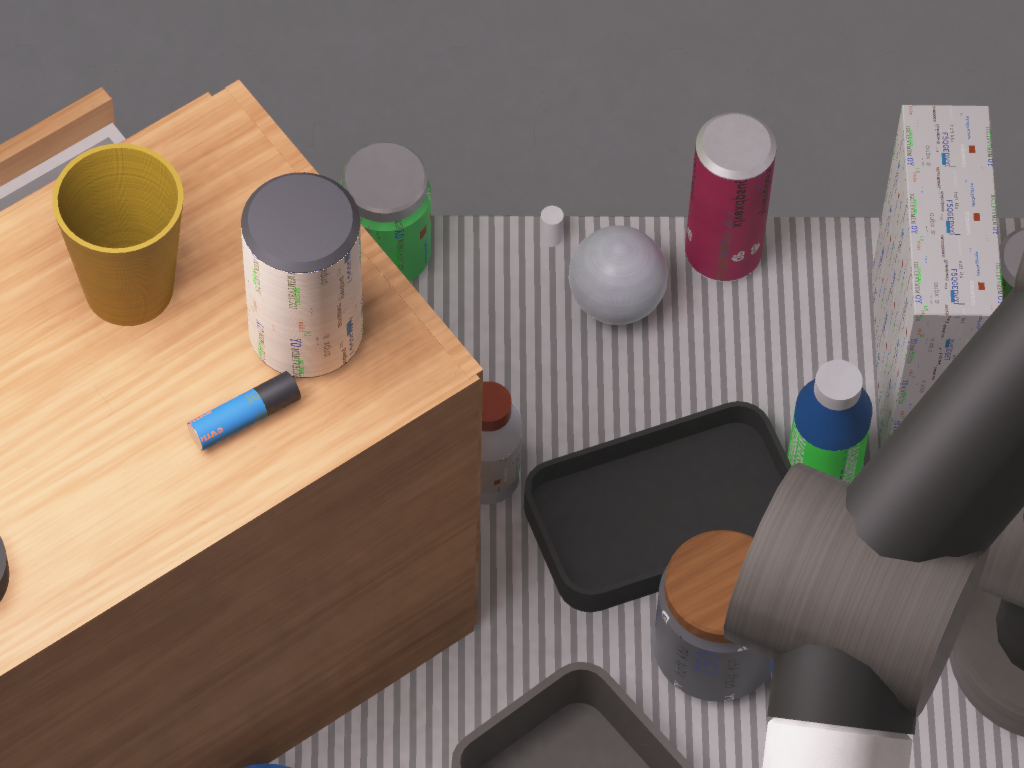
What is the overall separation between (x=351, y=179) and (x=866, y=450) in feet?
1.268

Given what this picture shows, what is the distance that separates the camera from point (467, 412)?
228.0cm

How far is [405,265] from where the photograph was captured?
2.639 m

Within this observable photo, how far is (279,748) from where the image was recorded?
2475 mm

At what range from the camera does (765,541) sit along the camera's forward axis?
197.5 centimetres

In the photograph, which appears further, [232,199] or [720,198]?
[720,198]

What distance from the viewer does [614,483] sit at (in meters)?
2.586

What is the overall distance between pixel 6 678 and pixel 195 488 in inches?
6.06

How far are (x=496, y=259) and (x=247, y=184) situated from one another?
1.267 feet

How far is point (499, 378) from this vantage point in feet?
8.625

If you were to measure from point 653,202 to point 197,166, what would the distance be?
1201mm

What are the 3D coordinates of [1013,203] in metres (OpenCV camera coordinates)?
(0.447, -0.161, 3.492)

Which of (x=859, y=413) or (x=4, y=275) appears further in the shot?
(x=859, y=413)

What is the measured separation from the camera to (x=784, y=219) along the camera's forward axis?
269.8 cm

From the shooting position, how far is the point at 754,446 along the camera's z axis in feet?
8.538

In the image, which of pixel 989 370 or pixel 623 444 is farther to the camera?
pixel 623 444

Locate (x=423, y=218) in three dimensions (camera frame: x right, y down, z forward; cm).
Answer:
(-5.9, -11.0, 260.8)
